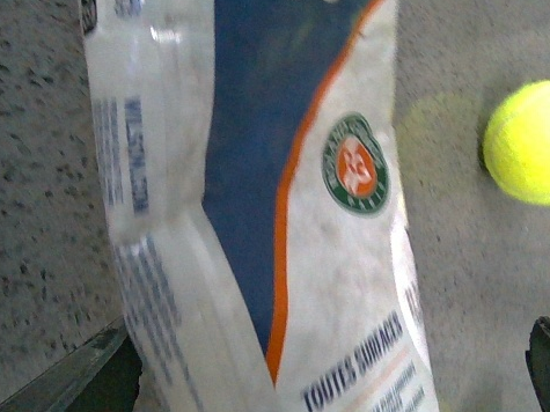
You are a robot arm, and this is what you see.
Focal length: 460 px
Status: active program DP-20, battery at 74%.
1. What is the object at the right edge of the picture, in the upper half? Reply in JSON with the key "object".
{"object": "tennis ball"}
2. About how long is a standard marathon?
About 42.2 kilometres
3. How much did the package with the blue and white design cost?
The photo doesn't show what the package cost, so I can't tell.
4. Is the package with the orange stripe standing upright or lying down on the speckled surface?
It appears to be lying down on the speckled surface.
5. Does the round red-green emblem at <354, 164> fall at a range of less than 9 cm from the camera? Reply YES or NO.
NO.
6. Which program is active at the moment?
The active program is DP-20.
